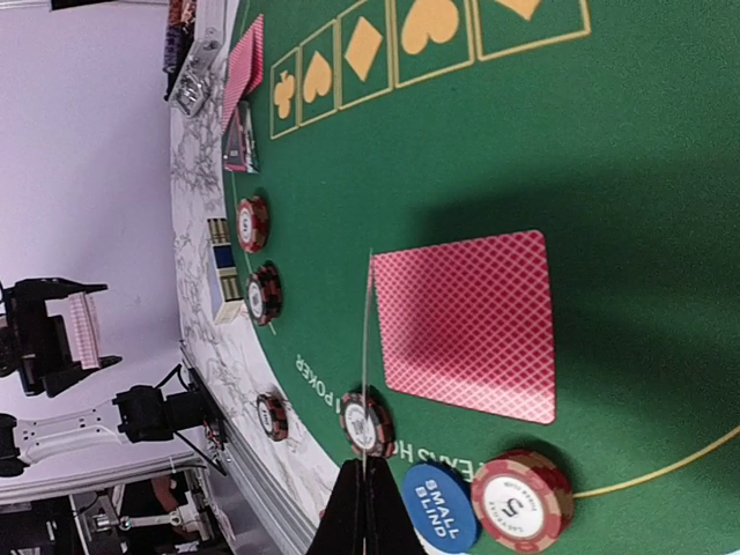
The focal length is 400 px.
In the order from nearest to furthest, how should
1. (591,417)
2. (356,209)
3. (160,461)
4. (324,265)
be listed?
(591,417)
(356,209)
(324,265)
(160,461)

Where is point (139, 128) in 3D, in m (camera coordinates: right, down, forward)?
(-0.429, -0.282, 0.656)

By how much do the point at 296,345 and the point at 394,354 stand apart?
0.107 meters

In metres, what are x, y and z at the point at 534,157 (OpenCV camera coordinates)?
(0.053, -0.036, 0.111)

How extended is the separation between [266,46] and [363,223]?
183 millimetres

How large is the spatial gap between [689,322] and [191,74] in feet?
1.603

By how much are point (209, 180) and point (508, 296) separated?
398 mm

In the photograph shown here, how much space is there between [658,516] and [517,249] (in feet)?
0.321

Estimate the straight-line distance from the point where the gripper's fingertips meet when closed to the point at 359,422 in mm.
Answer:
108

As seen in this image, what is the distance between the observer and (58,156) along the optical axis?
1.887 ft

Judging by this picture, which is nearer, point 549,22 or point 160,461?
point 549,22

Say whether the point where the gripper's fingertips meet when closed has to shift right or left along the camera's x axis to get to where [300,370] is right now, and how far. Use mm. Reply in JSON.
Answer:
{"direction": "left", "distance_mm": 43}

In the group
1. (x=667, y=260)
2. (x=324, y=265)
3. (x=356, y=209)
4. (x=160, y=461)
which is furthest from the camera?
(x=160, y=461)

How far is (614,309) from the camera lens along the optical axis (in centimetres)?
9.5

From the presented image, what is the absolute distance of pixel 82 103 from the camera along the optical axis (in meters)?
0.581

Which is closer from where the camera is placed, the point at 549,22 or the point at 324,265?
the point at 549,22

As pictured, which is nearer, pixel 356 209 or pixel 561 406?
pixel 561 406

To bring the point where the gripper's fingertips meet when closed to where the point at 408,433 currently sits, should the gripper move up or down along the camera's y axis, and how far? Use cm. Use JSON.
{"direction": "down", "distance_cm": 2.2}

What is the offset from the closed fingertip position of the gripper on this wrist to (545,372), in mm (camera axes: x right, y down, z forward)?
(58, -20, 22)

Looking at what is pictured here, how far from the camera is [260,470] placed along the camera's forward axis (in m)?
0.407

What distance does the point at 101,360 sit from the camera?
0.272 meters

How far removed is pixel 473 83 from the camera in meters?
0.125

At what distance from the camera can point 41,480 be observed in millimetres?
606

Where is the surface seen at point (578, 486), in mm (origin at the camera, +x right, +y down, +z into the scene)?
(72, 70, 105)

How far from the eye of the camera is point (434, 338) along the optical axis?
15.7cm

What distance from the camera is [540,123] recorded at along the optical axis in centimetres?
10.7

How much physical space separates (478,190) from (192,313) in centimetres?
57.5
